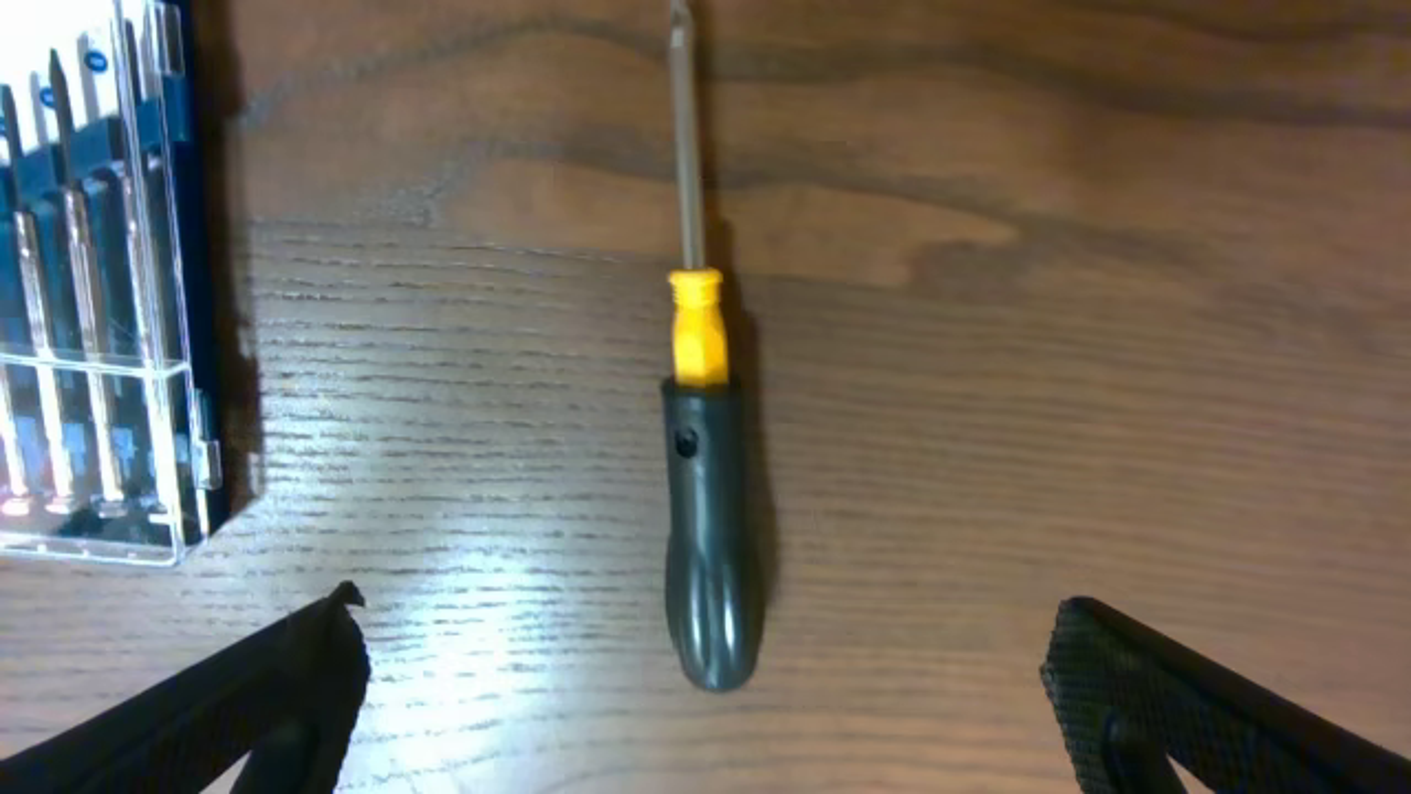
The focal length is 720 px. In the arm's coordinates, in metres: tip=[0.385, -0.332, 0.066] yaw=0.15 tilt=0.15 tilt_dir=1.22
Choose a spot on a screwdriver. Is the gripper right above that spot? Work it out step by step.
Screwdriver: at (713, 585)
Where the gripper would land: (680, 477)
Error right in the picture ≈ 0.007 m
Error up in the picture ≈ -0.026 m
Picture right, in the arm's axes = (cos(yaw), sin(yaw)) = (cos(0.15), sin(0.15)) = (0.989, 0.149)
Picture up, in the arm's axes = (-sin(yaw), cos(yaw)) = (-0.149, 0.989)
Move = error right · picture right + error up · picture up = 0.007 · (0.989, 0.149) + (-0.026) · (-0.149, 0.989) = (0.011, -0.025) m
Target = tip + move = (0.385, -0.332) + (0.011, -0.025) = (0.396, -0.357) m
Distance to move = √(0.011² + (-0.025)²) = 0.027 m
Lined up (within 0.02 m)? 0.027 ≥ 0.02, so no
